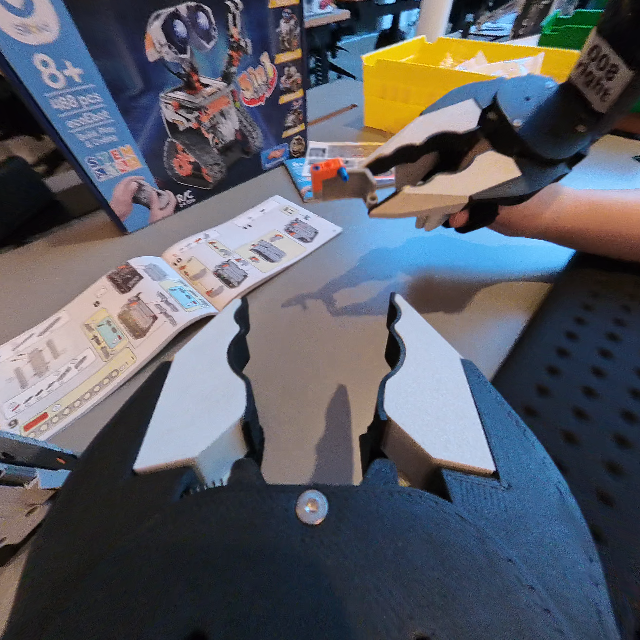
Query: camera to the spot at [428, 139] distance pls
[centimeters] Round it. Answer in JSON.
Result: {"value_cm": 19}
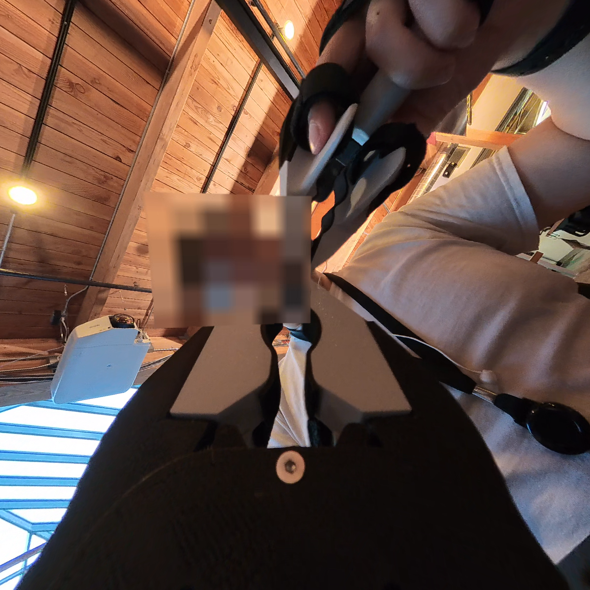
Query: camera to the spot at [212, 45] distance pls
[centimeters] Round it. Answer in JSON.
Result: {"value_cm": 209}
